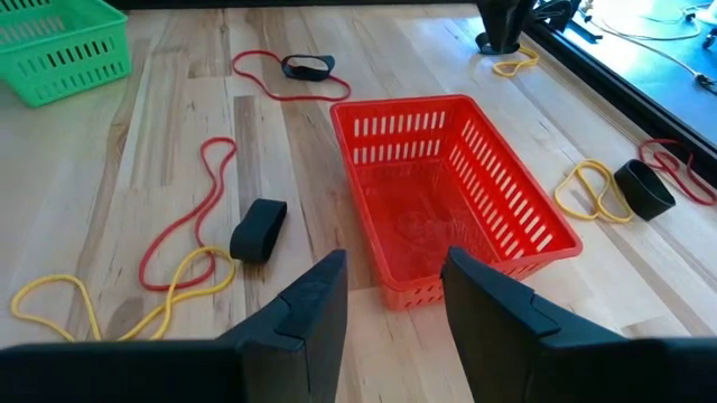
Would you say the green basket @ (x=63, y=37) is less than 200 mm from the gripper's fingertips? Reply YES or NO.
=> NO.
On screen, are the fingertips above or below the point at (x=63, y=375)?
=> Above.
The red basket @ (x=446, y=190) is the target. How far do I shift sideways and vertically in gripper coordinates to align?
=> 53 mm to the right, 37 mm down.
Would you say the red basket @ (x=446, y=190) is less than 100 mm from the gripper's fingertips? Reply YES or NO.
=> NO.
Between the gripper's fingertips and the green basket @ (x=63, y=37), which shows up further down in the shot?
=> The gripper's fingertips.
